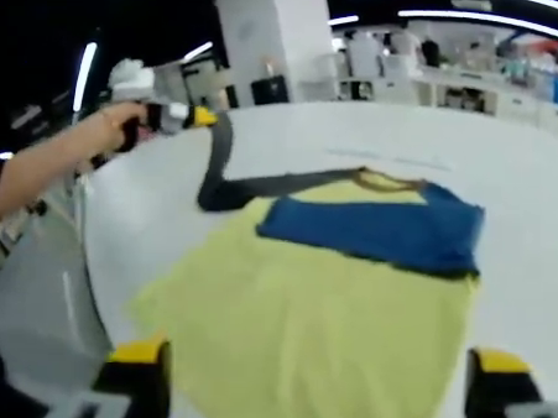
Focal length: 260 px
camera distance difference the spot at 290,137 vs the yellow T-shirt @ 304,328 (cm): 52.0
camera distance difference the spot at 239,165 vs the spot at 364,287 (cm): 39.1
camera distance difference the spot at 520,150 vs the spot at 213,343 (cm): 19.7
